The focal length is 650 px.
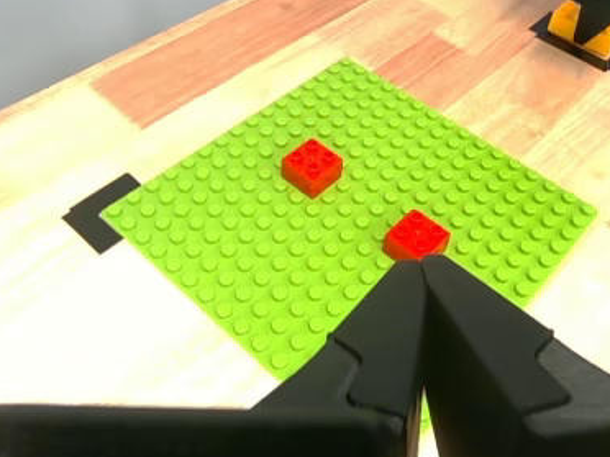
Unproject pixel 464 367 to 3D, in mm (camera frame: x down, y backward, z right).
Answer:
(16, -76, 19)

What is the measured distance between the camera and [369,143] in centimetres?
50.1

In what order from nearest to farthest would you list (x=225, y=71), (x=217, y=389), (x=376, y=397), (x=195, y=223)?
1. (x=376, y=397)
2. (x=217, y=389)
3. (x=195, y=223)
4. (x=225, y=71)

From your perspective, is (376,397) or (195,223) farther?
(195,223)

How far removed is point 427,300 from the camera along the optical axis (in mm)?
87

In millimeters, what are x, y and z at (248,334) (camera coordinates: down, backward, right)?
(63, -400, -33)

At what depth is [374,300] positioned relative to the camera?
0.086 m

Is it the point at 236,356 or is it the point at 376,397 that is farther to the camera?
the point at 236,356

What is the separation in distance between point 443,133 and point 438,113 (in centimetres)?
2.4

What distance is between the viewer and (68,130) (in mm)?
503

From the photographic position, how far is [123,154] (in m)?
0.489

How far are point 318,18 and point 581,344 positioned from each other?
0.381m

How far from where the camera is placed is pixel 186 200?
463 mm

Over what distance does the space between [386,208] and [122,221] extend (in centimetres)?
18.2

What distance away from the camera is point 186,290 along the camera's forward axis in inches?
16.45

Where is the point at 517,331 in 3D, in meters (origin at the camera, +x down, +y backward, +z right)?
(0.012, -0.074, 0.025)

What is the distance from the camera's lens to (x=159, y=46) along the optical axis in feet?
1.878

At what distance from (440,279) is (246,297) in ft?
1.066

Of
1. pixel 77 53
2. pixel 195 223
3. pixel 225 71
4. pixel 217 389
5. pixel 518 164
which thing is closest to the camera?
pixel 217 389

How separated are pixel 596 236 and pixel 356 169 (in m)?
0.181

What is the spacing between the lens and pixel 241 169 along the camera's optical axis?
1.582 ft

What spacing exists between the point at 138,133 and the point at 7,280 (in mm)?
145

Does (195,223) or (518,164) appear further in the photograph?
(518,164)
